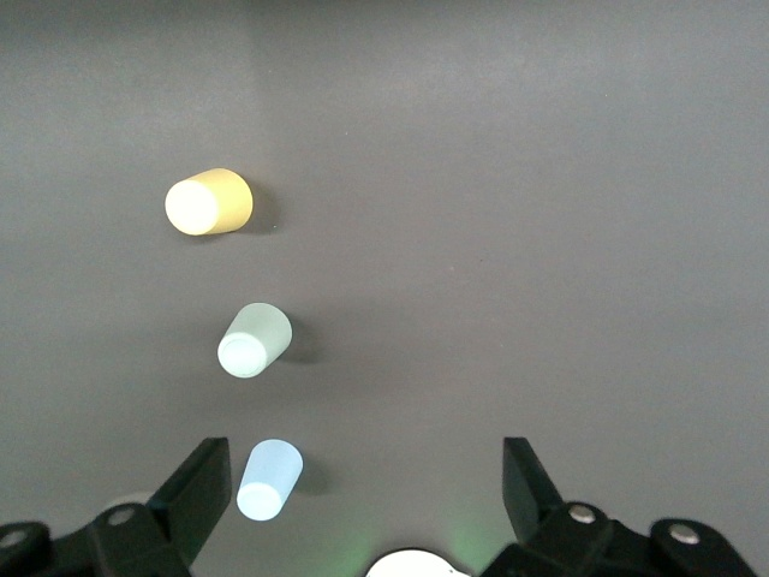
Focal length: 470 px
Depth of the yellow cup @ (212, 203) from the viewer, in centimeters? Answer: I'd say 47.3 cm.
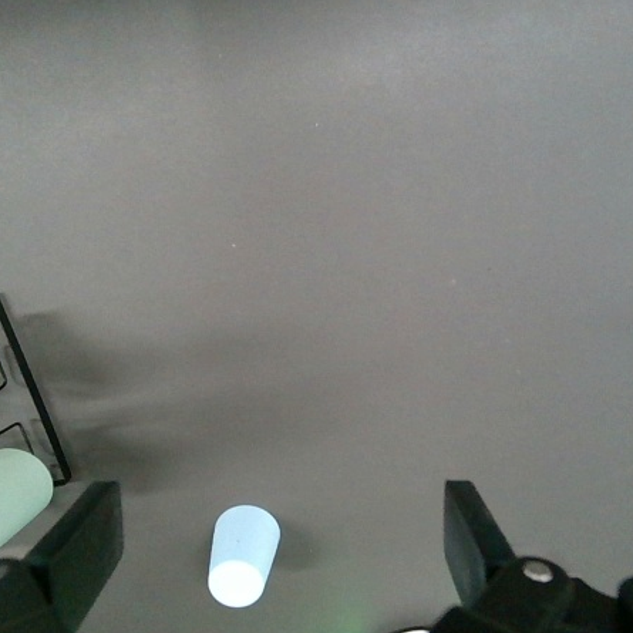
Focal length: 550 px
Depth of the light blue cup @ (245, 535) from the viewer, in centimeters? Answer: I'd say 58.2 cm.
